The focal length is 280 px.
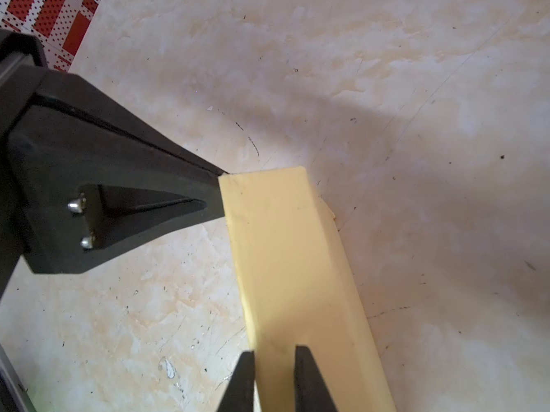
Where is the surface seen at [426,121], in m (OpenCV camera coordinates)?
(0.112, -0.058, 0.208)

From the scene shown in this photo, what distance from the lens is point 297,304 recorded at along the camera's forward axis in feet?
0.33

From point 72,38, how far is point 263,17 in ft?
1.34

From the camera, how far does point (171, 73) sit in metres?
0.34

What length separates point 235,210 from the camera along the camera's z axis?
0.11 meters

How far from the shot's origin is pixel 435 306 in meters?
0.18

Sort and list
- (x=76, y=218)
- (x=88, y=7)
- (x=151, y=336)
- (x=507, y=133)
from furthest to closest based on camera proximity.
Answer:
(x=88, y=7) → (x=151, y=336) → (x=507, y=133) → (x=76, y=218)

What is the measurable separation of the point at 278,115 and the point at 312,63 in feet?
0.17

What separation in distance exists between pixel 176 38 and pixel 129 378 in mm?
369

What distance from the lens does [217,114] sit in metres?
0.30

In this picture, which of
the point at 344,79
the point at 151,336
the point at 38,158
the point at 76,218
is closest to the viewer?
the point at 38,158

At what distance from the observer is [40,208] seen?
3.71 inches

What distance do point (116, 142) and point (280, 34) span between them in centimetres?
23.7

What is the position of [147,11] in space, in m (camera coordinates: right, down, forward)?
(-0.179, -0.255, 0.390)

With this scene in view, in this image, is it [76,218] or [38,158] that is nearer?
[38,158]

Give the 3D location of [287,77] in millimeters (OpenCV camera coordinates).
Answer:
(13, -115, 268)

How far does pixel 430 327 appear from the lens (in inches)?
7.12

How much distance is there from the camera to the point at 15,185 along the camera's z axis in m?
0.09

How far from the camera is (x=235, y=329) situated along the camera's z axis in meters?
0.24

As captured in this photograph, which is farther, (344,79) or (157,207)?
(344,79)

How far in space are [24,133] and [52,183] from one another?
16 millimetres
